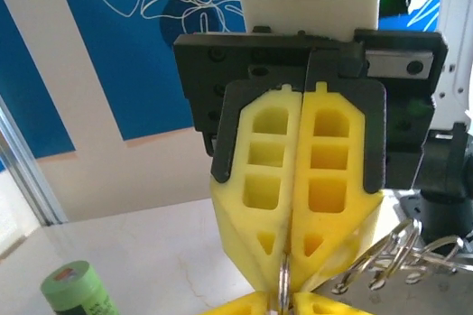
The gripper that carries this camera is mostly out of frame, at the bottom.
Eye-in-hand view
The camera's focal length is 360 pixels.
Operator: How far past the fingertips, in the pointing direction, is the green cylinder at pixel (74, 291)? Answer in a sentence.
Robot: That'd be 19.7cm.
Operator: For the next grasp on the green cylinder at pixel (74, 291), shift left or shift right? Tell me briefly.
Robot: left
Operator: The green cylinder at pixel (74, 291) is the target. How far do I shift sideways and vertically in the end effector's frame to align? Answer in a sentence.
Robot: Move the gripper 20.6cm to the left and 18.3cm down.
